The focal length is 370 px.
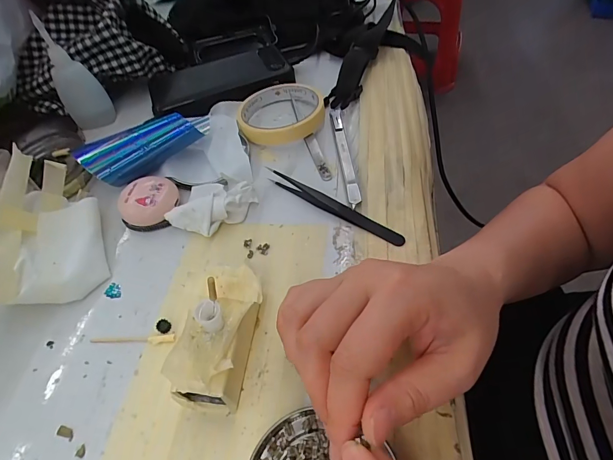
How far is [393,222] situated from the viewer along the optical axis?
0.288 metres

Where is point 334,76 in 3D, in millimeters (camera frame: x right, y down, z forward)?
(37, -199, 477)

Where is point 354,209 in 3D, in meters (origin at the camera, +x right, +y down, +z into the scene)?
(0.039, -0.016, 0.296)

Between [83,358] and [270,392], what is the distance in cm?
13.0

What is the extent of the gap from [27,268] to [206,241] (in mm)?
121

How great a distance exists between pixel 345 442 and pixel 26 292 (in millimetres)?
234

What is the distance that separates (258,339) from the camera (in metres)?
0.243

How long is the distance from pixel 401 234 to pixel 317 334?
13.9cm

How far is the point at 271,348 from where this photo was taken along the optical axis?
23.7 centimetres

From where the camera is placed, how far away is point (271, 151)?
0.356 metres

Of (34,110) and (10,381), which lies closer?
(10,381)

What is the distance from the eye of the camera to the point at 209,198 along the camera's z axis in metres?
0.296

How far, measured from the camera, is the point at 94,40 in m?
0.375

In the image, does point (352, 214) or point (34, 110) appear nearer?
point (352, 214)

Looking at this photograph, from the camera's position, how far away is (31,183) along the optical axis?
0.298m

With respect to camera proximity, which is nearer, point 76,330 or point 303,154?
point 76,330

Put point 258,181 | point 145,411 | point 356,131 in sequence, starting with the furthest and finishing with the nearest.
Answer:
point 356,131
point 258,181
point 145,411

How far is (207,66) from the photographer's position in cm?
42.2

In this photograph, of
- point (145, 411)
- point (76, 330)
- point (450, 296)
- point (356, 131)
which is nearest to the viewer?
point (450, 296)

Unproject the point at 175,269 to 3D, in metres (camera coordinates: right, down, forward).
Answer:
(-0.100, 0.031, 0.281)

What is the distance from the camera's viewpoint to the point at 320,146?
0.354 metres

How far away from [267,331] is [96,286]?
5.43 inches

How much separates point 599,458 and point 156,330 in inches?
12.08
